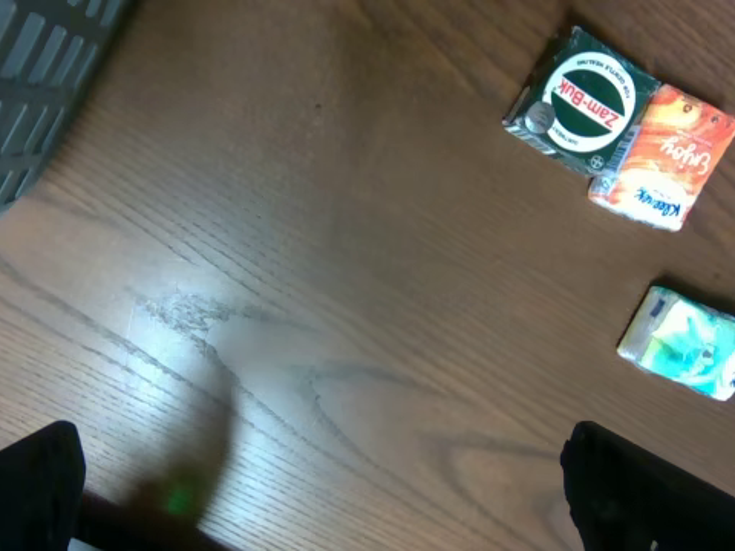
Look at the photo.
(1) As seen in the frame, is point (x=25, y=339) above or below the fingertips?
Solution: above
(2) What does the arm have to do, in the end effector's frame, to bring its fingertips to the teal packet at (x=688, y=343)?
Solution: right: 238 millimetres, down: 106 millimetres, forward: 196 millimetres
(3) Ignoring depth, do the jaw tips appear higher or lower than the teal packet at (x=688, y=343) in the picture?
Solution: lower
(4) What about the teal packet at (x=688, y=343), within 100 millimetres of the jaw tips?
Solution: nope
